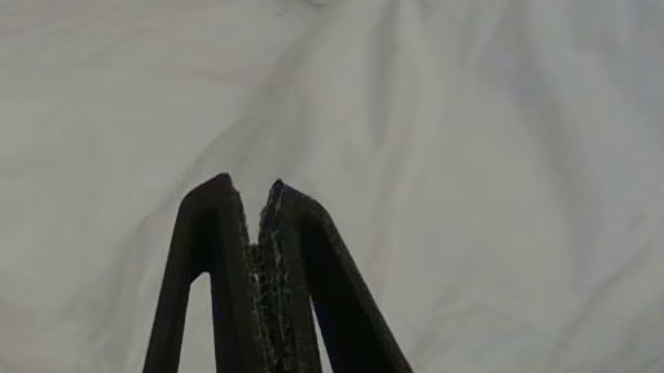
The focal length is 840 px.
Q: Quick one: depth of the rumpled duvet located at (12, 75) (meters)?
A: Roughly 0.448 metres.
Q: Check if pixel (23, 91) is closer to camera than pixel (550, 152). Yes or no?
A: No.
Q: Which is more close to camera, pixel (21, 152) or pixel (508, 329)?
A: Pixel (508, 329), it seems.
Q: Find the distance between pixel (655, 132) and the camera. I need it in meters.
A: Estimated at 0.390 metres.
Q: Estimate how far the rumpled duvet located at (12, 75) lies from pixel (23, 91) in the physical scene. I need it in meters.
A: 0.016 metres or so.
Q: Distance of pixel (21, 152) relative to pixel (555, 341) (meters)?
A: I get 0.267 metres.
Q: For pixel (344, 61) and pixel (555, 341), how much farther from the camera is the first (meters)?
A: It's 0.059 metres farther away.
